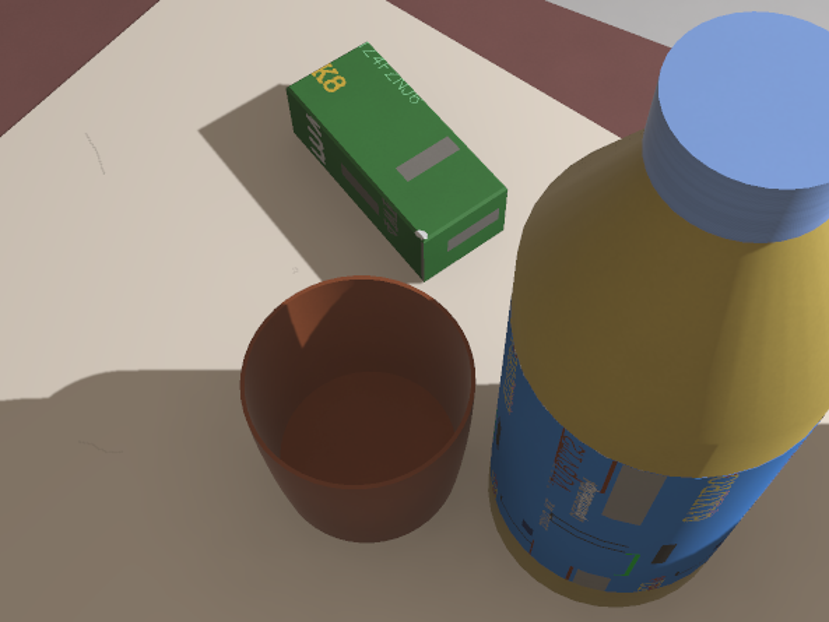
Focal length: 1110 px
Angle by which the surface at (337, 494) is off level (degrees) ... 89
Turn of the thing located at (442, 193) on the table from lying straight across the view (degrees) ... 53
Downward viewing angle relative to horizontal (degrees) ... 62
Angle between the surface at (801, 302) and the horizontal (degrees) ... 60
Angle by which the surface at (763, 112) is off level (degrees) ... 0
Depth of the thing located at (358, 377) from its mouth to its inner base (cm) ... 4.6
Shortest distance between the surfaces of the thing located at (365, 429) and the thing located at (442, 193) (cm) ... 2.8
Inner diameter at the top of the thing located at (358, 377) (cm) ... 5.1
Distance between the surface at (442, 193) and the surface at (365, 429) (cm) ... 6.8
